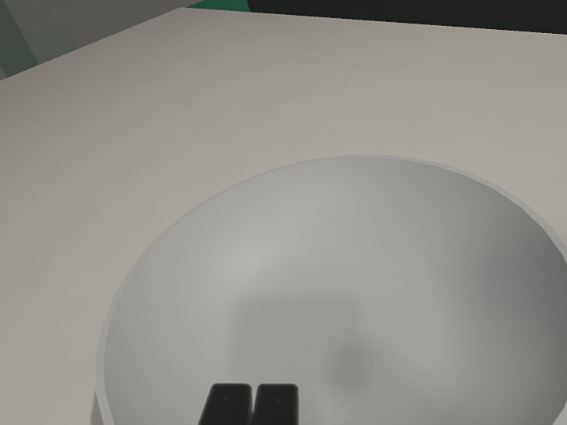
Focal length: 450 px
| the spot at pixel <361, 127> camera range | 0.340 m |
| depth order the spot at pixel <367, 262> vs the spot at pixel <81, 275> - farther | The spot at pixel <81, 275> |
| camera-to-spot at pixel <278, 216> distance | 0.242 m |
